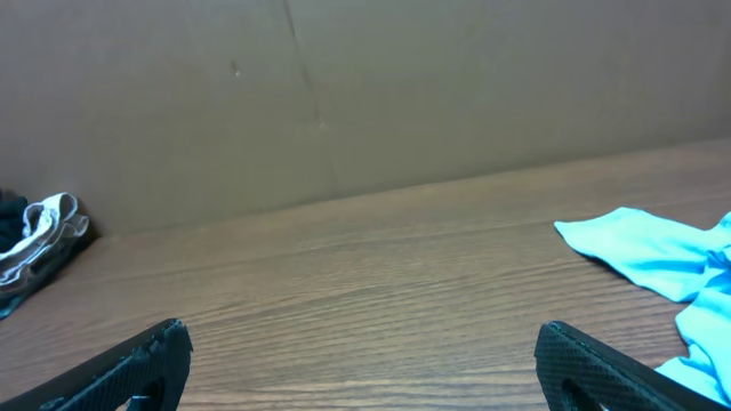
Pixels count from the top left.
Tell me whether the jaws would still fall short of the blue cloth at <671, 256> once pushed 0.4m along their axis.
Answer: Nope
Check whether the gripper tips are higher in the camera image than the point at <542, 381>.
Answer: Yep
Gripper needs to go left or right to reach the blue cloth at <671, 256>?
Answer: Right
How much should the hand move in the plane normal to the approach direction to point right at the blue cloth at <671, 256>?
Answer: Right: 0.282m; down: 0.112m
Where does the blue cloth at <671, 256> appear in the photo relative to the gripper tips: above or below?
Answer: Above
